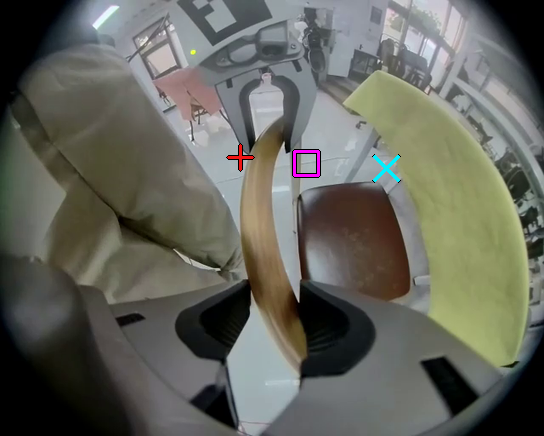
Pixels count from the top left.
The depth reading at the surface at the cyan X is 1.037 m.
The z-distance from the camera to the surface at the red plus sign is 1.193 m.
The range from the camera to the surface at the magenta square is 1.102 m.
